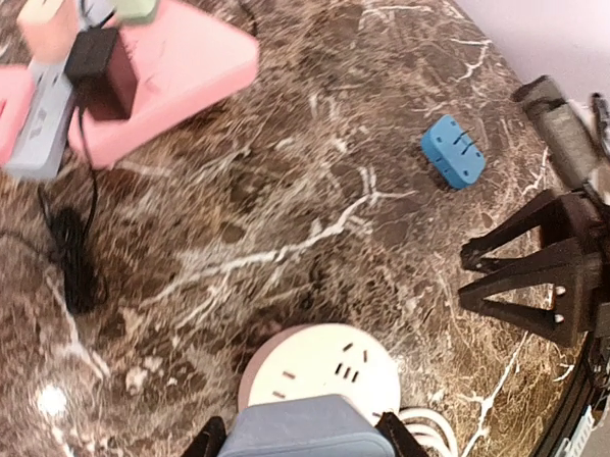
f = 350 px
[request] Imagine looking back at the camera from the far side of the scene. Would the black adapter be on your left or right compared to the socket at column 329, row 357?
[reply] right
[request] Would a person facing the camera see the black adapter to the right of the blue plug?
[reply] yes
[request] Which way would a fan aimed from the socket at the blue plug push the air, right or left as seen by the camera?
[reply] right
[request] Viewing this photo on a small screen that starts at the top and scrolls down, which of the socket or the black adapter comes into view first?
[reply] the black adapter
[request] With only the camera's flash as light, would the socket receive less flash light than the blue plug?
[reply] no
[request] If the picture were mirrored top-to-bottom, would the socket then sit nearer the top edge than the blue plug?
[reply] yes
